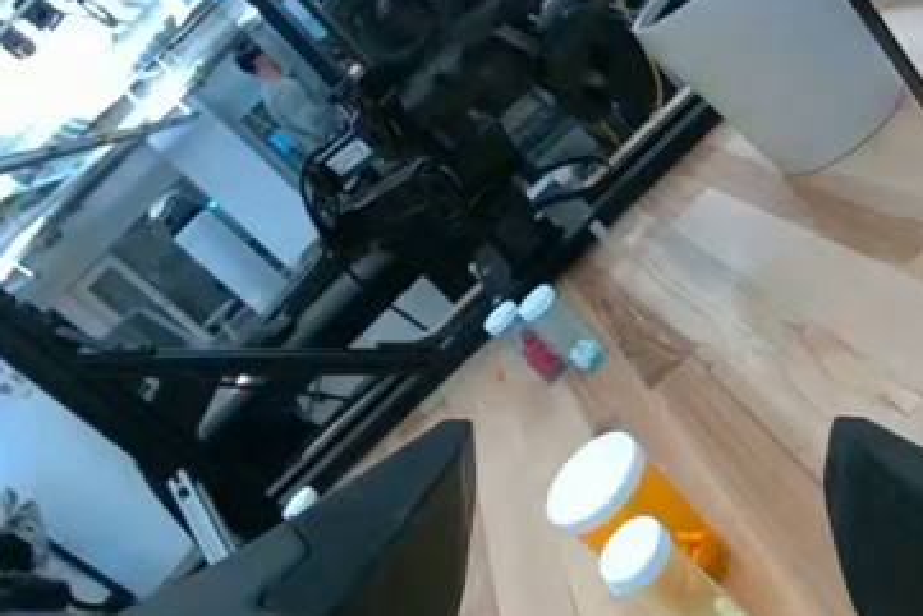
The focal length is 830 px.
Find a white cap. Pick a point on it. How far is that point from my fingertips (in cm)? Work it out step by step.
Where the fingertips would meet: pixel (656, 454), depth ≈ 10.9 cm
White cap: pixel (599, 476), depth ≈ 31.0 cm
Forward = object depth − fingertip depth = 31.0 − 10.9 = 20.1 cm
Right of the fingertips ≈ -0.2 cm
Down from the fingertips ≈ 4.2 cm
Distance = √(forward² + right² + down²) = √(20.1² + (-0.2)² + 4.2²) = 20.5 cm
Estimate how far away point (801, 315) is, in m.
0.42
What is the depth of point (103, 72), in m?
4.12
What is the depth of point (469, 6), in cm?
55.9
